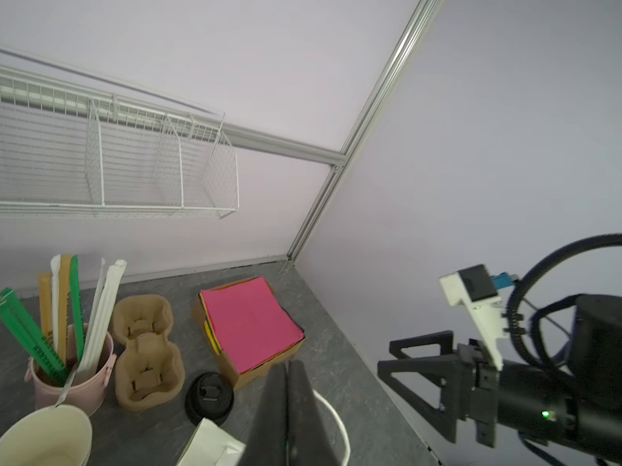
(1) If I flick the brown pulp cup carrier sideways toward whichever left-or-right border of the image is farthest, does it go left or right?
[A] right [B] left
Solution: [A] right
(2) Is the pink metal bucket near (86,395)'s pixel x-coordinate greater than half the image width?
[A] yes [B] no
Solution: [B] no
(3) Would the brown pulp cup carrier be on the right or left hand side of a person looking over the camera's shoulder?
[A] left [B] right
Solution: [A] left
